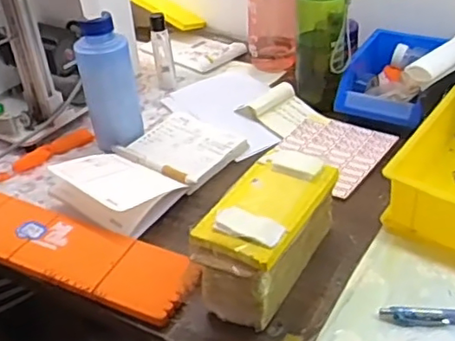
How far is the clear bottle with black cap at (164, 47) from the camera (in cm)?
91.6
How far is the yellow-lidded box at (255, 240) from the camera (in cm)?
56.8
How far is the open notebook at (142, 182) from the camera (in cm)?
73.4
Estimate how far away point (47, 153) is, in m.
0.79
